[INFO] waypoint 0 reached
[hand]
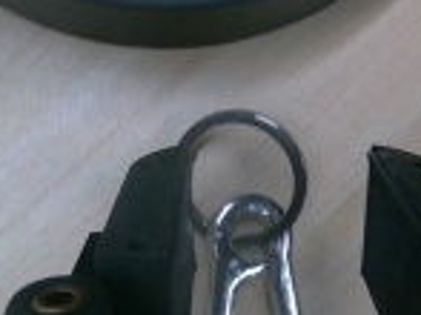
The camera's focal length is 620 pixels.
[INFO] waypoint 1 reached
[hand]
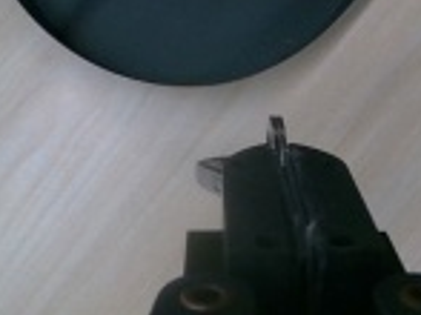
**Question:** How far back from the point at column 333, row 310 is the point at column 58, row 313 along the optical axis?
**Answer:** ~7.1 inches

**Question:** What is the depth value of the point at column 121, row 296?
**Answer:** ~10.3 inches

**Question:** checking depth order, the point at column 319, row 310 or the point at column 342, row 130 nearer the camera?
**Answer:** the point at column 319, row 310

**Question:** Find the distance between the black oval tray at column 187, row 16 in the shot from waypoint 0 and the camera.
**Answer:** ~4.6 inches

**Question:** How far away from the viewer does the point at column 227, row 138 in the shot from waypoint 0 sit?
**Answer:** ~5.6 inches

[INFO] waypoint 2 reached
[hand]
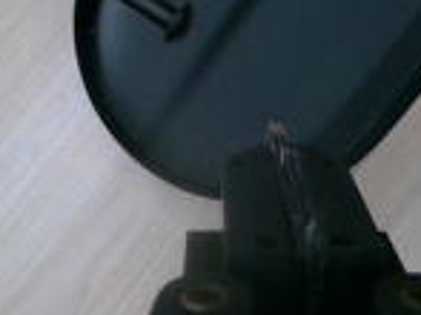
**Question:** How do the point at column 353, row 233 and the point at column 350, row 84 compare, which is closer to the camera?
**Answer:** the point at column 353, row 233

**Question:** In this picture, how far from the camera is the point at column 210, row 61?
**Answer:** ~11.7 inches

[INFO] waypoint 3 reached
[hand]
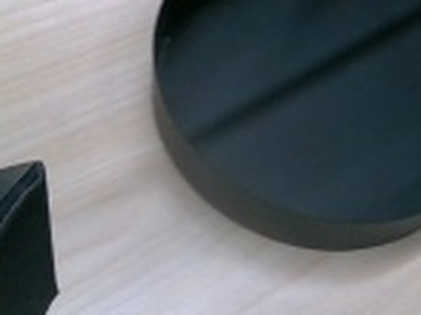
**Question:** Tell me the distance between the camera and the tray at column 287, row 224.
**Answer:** ~9.1 inches

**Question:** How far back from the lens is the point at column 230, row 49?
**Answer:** ~11.4 inches

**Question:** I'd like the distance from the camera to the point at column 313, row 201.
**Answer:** ~10.1 inches

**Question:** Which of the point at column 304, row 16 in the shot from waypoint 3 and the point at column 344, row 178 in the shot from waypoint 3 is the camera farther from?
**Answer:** the point at column 304, row 16 in the shot from waypoint 3

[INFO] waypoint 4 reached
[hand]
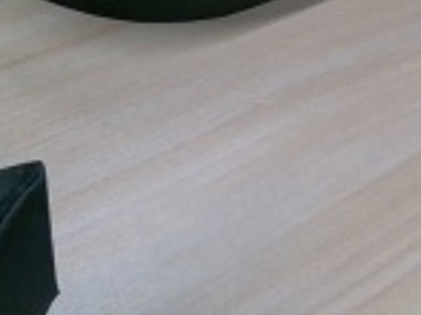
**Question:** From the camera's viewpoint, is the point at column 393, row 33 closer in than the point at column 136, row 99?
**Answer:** no

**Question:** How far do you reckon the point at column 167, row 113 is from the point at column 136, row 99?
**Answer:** ~0.4 inches

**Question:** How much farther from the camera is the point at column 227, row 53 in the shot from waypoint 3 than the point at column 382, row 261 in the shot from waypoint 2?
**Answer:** 8.2 inches

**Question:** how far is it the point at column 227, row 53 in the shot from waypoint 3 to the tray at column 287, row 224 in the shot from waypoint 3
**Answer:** ~3.8 inches

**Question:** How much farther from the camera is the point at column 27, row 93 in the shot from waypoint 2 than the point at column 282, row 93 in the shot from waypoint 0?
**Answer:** 6.2 inches

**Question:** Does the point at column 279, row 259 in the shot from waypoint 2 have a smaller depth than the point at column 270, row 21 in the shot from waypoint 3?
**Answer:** yes

